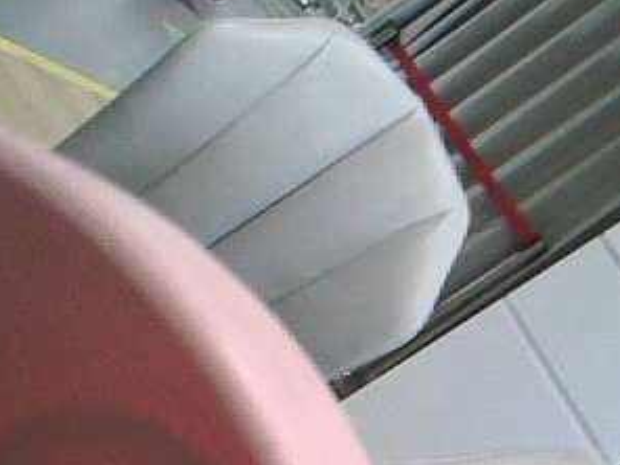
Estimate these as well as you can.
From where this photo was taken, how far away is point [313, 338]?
The camera depth at point [313, 338] is 1.36 m.
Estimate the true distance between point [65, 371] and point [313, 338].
Going straight from point [65, 371] to point [313, 338] covers 1.22 m.
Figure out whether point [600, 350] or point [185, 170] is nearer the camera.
Comparing how far point [185, 170] and point [600, 350] are from the camera, the nearer is point [185, 170].
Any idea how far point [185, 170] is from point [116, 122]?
The distance from point [185, 170] to point [116, 122] is 0.12 m.
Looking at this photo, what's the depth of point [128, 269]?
The z-distance from the camera to point [128, 269] is 0.09 m.
